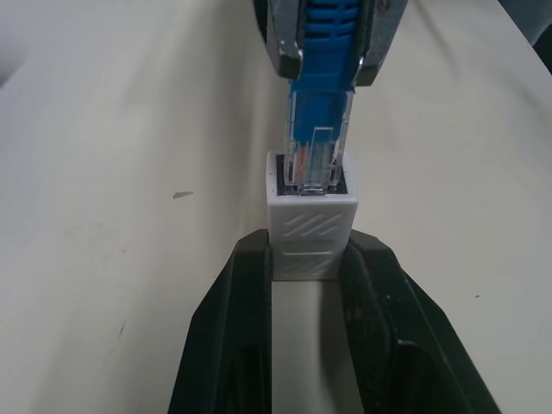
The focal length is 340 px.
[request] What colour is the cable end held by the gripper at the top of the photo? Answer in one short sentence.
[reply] The cable end is blue.
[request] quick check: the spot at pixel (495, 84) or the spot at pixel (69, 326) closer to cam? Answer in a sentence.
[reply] The spot at pixel (69, 326) is closer.
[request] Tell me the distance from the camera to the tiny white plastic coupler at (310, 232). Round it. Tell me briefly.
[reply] 8 cm from the camera.
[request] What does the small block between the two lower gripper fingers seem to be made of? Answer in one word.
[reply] Plastic
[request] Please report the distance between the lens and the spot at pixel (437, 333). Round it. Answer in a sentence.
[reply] I'd estimate 6 cm.
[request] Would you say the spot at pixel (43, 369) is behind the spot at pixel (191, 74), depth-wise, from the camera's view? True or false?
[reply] false
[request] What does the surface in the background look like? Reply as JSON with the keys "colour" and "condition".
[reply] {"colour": "off-white", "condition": "flat with a few small dark marks"}
